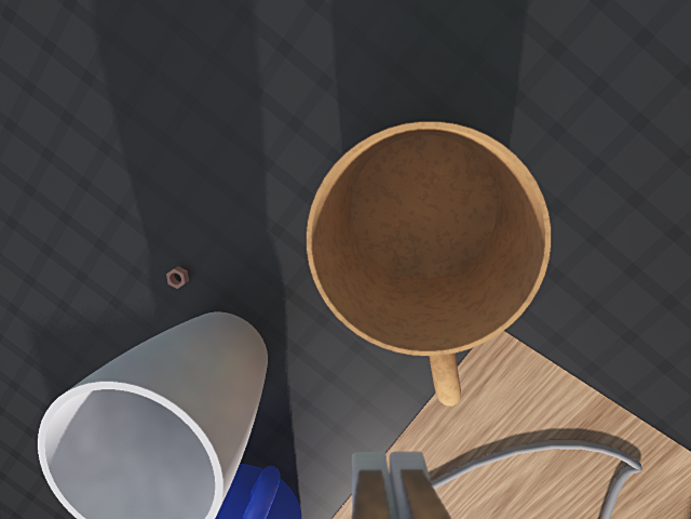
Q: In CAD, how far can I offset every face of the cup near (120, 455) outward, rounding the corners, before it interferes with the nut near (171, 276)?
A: 2 centimetres
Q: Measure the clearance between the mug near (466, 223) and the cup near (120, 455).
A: 6 centimetres
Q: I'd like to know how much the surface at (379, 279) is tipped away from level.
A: 83 deg
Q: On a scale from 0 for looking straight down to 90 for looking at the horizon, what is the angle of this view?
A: 18 deg
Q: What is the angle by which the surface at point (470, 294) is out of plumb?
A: 4 deg
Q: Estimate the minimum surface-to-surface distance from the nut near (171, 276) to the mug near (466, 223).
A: 9 centimetres
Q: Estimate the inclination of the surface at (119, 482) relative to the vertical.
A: 4 deg
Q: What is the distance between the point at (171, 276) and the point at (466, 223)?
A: 16 centimetres
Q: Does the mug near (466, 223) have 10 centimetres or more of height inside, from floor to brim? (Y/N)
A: N
